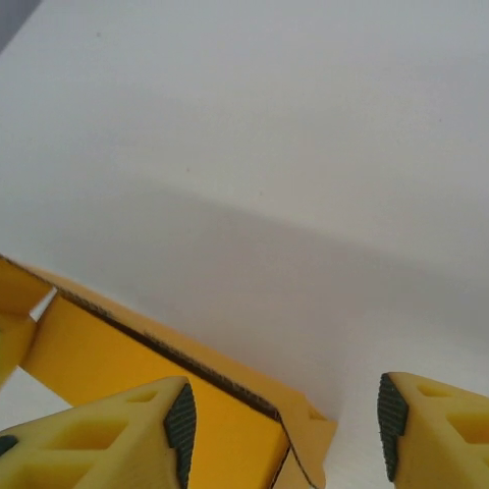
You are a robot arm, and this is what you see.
Is the separation between the box at 129,357 and the tool tip below 60 mm? (yes/no)
No.

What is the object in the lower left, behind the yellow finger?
An open cardboard box

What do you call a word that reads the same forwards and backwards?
A palindrome

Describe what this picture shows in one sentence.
Two yellow gripper fingers with dark ridged pads reach in over a white surface, next to part of an open orange-yellow cardboard box.

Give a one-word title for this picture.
Gripper

